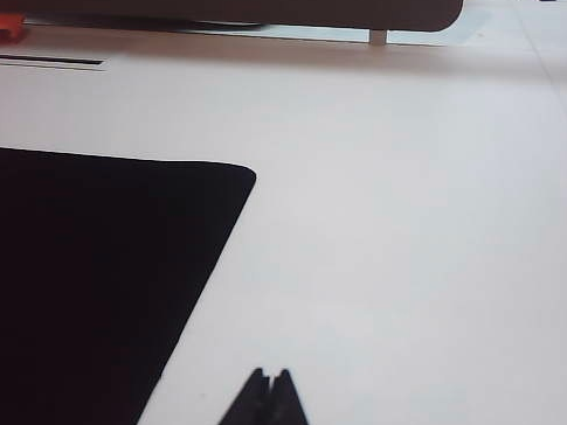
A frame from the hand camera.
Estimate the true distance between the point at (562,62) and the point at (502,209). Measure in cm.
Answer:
35.2 cm
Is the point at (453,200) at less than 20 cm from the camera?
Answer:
no
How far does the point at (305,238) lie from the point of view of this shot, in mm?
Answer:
360 mm
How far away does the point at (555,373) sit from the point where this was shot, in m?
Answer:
0.263 m
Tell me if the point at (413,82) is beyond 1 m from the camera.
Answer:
no
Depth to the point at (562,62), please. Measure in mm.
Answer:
620 mm
